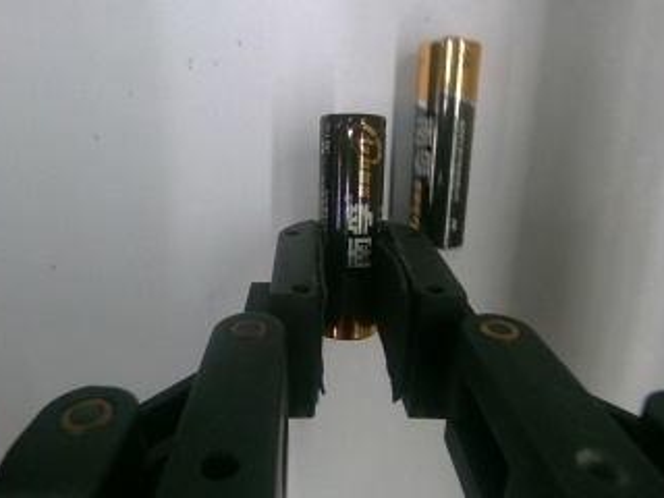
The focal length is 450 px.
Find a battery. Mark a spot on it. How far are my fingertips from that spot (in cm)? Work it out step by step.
Where the fingertips would meet: pixel (348, 275), depth ≈ 11.2 cm
Battery: pixel (351, 131), depth ≈ 8.4 cm
Forward = object depth − fingertip depth = 8.4 − 11.2 = -2.8 cm
Right of the fingertips ≈ -0.2 cm
Down from the fingertips ≈ -2.8 cm
Distance = √(forward² + right² + down²) = √((-2.8)² + (-0.2)² + (-2.8)²) = 4.0 cm
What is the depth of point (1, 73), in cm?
11.0
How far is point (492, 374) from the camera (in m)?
0.062
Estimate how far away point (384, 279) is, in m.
0.089
